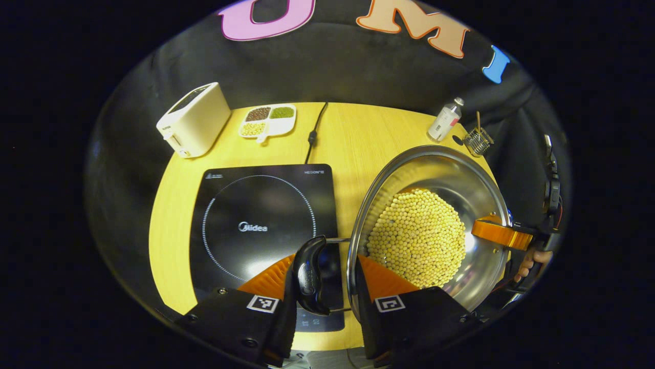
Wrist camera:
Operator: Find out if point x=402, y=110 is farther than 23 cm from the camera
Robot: Yes
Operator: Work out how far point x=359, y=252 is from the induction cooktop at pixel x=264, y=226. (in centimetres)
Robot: Estimated: 15.1 cm.
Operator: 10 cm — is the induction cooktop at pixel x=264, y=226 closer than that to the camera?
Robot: No
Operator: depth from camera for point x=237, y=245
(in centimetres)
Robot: That's 21.2 cm.
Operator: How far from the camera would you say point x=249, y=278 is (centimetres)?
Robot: Roughly 18.8 cm from the viewpoint.
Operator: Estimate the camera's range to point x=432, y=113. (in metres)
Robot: Maybe 0.493 m.
